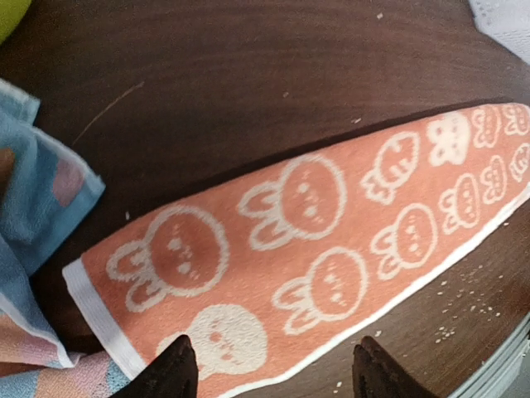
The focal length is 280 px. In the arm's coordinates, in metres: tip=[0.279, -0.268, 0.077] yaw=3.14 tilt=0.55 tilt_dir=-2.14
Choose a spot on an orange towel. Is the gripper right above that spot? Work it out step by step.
Orange towel: pixel (267, 265)
Spot straight below the gripper: (240, 302)
Error right in the picture ~ 0.017 m
Error up in the picture ~ 0.021 m
Picture right, in the arm's axes = (cos(yaw), sin(yaw)) = (cos(3.14), sin(3.14)) = (-1.000, 0.002)
Picture up, in the arm's axes = (-sin(yaw), cos(yaw)) = (-0.002, -1.000)
Move = error right * picture right + error up * picture up = 0.017 * (-1.000, 0.002) + 0.021 * (-0.002, -1.000) = (-0.017, -0.021) m
New position = tip + move = (0.279, -0.268) + (-0.017, -0.021) = (0.262, -0.289) m
Distance to move = sqrt((-0.017)**2 + (-0.021)**2) = 0.027 m
Lined up (within 0.02 m)? 0.027 >= 0.02, so no
